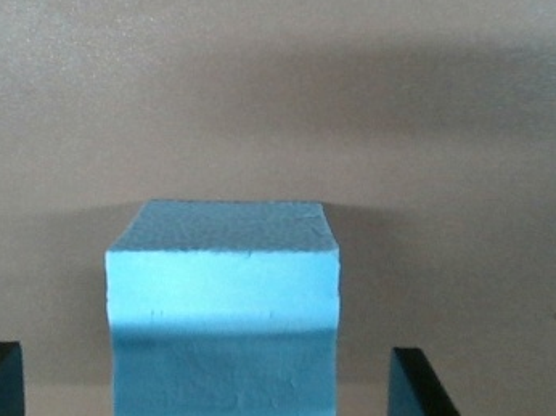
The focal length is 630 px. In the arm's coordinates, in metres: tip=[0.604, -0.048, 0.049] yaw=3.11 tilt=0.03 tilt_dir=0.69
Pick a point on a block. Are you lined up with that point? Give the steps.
Block: pixel (224, 350)
Going straight down, the gripper lands at: (206, 383)
Offset right in the picture ≈ 0.006 m
Offset up in the picture ≈ 0.016 m
Picture right, in the arm's axes = (cos(yaw), sin(yaw)) = (cos(3.11), sin(3.11)) = (-1.000, 0.032)
Picture up, in the arm's axes = (-sin(yaw), cos(yaw)) = (-0.032, -1.000)
Move = offset right × picture right + offset up × picture up = 0.006 × (-1.000, 0.032) + 0.016 × (-0.032, -1.000) = (-0.007, -0.016) m
New position = tip + move = (0.604, -0.048) + (-0.007, -0.016) = (0.597, -0.064) m
Length of the move = √((-0.007)² + (-0.016)²) = 0.017 m
Lined up (within 0.02 m)? 0.017 < 0.02, so yes
